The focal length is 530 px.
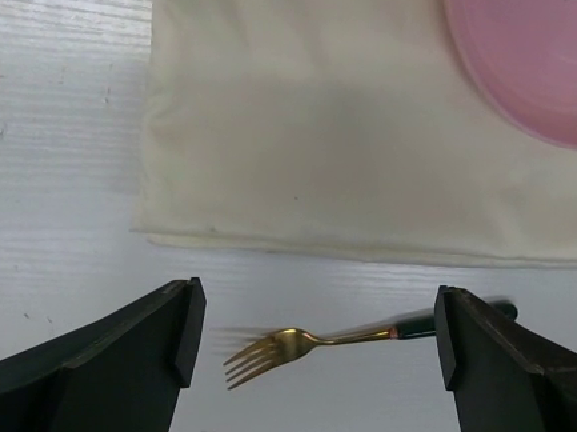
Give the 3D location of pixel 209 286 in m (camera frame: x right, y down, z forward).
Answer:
(-0.044, 0.040, 0.300)

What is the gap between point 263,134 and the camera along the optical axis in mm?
266

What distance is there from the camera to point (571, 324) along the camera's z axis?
347 mm

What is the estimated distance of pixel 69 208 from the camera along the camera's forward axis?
27.5 centimetres

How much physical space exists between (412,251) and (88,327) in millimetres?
224

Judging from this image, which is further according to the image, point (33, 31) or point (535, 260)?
point (535, 260)

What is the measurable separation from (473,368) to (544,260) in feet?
0.766

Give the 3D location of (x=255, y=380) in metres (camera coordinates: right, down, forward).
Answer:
(-0.021, 0.104, 0.328)

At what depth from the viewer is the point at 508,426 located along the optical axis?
90mm

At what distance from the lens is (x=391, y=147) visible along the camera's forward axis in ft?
0.909

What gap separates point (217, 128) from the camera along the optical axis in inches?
10.32

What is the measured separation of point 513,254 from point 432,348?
83mm

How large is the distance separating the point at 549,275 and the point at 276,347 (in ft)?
0.606

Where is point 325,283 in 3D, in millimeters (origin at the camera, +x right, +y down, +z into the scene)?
(23, 40, 309)

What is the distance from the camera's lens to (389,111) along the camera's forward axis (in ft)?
0.888

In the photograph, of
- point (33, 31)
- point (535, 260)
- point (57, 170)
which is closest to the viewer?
point (33, 31)

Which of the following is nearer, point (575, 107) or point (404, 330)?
point (575, 107)

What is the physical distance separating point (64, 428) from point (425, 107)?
9.23 inches

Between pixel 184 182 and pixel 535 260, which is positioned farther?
pixel 535 260

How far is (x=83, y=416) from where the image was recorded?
0.295 feet

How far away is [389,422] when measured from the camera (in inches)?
14.02

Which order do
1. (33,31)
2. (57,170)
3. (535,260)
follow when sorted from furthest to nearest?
1. (535,260)
2. (57,170)
3. (33,31)

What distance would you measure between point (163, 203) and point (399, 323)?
0.162 m
